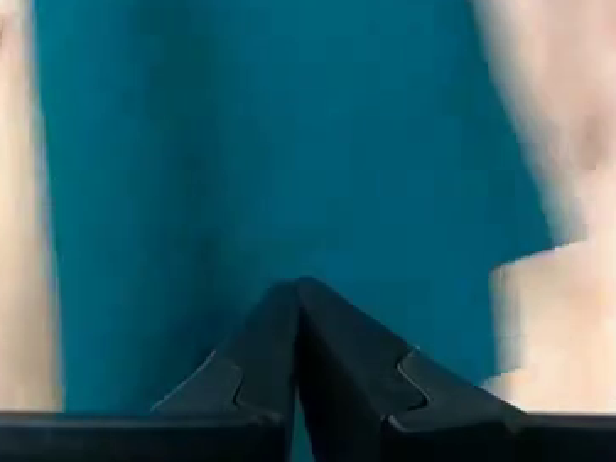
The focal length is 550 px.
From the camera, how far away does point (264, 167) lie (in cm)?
13.9

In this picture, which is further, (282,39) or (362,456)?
(282,39)

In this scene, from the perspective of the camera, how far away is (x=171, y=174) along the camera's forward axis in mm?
126

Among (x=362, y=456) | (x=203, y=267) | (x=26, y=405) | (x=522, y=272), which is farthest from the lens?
(x=522, y=272)

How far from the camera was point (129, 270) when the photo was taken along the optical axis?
0.387 feet

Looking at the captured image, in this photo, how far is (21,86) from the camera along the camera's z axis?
11.0 centimetres

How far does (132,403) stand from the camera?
0.114 metres

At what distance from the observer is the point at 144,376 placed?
0.116 m

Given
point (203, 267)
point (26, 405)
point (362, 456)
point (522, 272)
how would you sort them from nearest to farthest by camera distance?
point (362, 456) < point (26, 405) < point (203, 267) < point (522, 272)

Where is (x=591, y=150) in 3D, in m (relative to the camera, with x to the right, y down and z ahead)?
(0.097, -0.028, 0.198)

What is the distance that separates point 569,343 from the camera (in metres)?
0.182

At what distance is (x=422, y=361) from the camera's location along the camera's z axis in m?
0.074

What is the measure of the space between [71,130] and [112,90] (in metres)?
0.014

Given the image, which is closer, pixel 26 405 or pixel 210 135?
pixel 26 405

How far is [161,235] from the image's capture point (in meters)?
0.123

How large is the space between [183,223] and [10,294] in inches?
1.57

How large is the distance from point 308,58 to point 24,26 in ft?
0.238

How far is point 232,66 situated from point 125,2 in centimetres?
3.0

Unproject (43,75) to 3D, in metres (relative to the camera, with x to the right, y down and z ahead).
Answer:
(-0.058, -0.034, 0.113)

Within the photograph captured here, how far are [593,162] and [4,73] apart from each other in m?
0.185

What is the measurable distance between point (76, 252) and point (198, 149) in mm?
38

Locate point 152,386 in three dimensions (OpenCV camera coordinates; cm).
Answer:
(-3.4, 3.4, 11.7)

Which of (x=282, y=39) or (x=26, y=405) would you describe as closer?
(x=26, y=405)
